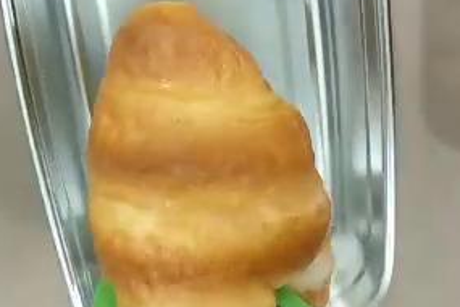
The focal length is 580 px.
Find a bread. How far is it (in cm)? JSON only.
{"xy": [209, 201], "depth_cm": 10.7}
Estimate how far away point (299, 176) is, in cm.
11.5
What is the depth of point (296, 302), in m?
0.118
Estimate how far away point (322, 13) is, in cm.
23.4
